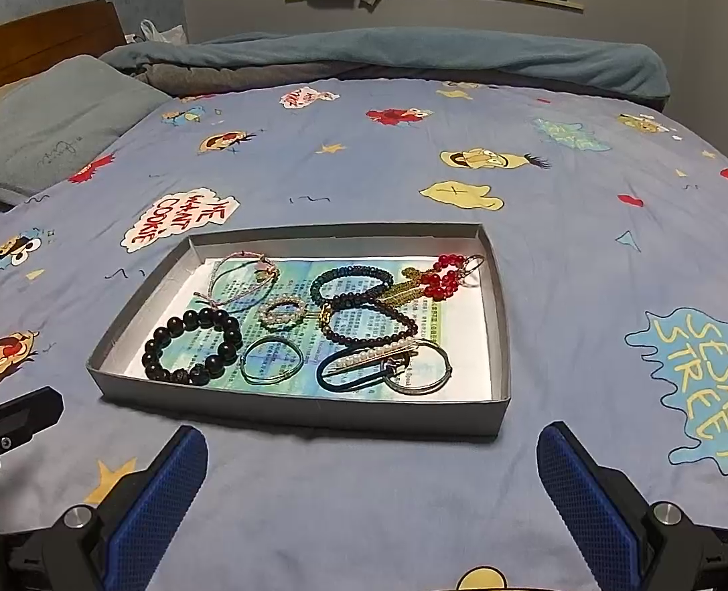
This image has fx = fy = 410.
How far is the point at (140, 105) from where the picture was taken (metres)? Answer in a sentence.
From the lens, the point at (140, 105) is about 0.996 metres away.
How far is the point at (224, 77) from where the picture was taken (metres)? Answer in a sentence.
From the lens, the point at (224, 77) is about 1.084 metres away.
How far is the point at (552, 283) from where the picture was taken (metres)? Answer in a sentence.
From the lens, the point at (552, 283) is about 0.328 metres away.
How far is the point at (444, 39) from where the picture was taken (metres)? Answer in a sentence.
From the lens, the point at (444, 39) is about 1.009 metres away.
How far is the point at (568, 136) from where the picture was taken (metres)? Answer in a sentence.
From the lens, the point at (568, 136) is about 0.641 metres away.
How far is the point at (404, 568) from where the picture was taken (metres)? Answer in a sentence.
From the lens, the point at (404, 568) is about 0.168 metres away.
